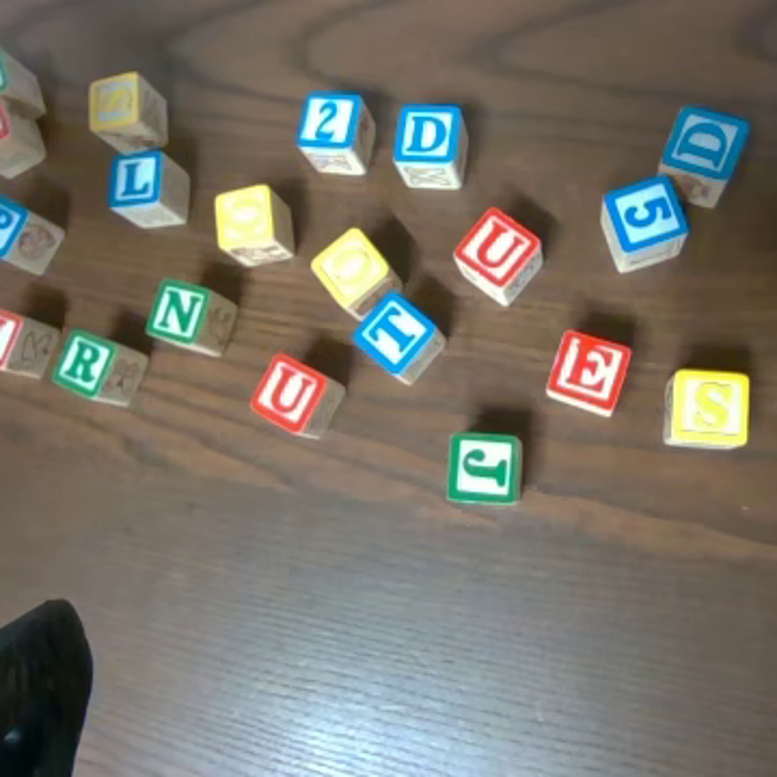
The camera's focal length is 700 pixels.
With respect to the yellow cube @ (709,396), what is the relative position of the red-faced cube @ (588,365) along the camera's left/right, up/down and forward/back axes?
A: 4.8 cm right, 1.3 cm up, 1.2 cm forward B: 4.8 cm left, 1.3 cm up, 1.2 cm forward
B: 4.8 cm left, 1.3 cm up, 1.2 cm forward
Going by the photo, to move the green-faced cube @ (486,454) to where the yellow cube @ (709,396) is, would you go right or left?
A: left B: right
B: right
